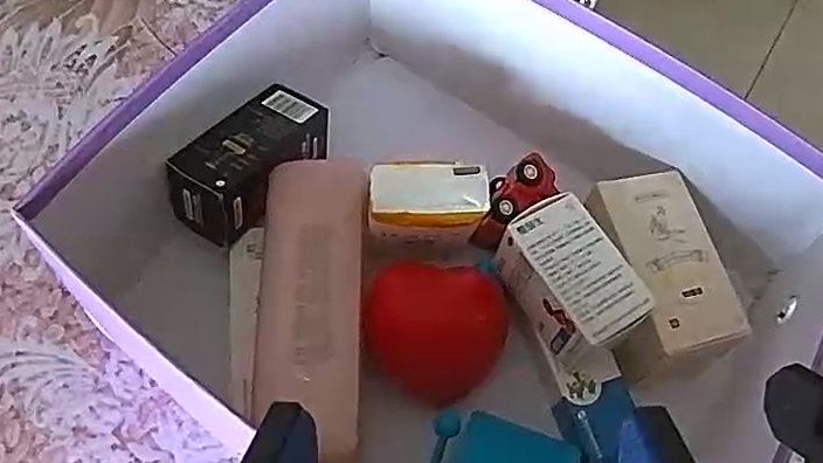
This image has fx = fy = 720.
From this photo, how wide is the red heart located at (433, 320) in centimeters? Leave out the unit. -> 6.6
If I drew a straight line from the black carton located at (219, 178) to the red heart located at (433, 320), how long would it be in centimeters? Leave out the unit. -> 11.9
